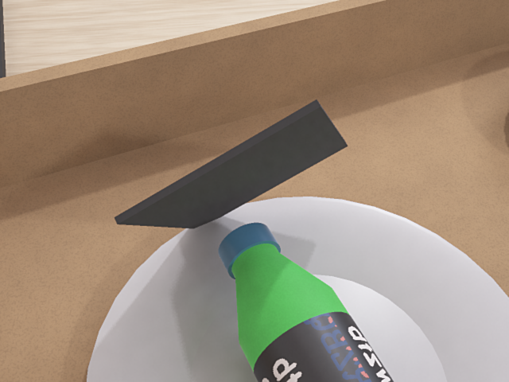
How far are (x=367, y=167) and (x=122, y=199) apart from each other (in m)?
0.17

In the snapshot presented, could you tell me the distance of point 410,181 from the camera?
38.8 centimetres

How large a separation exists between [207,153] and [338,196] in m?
0.09

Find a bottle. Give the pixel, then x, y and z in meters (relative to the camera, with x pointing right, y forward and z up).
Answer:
(292, 317), at (0.016, 0.249, -0.054)

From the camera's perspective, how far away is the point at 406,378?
0.29m

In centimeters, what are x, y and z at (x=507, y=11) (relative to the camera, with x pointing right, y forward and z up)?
(20.6, 47.1, 14.6)

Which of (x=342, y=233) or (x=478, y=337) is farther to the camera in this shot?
(x=342, y=233)

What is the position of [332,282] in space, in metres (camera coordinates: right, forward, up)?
(0.044, 0.328, -0.052)

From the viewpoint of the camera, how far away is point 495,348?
0.969 feet

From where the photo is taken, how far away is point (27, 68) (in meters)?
0.46

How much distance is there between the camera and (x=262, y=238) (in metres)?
0.29

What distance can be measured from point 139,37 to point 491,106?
291 mm

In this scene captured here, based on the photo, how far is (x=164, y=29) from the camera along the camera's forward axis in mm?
502

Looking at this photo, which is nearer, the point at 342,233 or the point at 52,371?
the point at 52,371

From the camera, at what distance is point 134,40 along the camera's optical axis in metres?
0.49

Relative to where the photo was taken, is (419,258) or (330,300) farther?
(419,258)

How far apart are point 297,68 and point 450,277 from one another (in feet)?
0.59

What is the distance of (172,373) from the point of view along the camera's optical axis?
0.29m
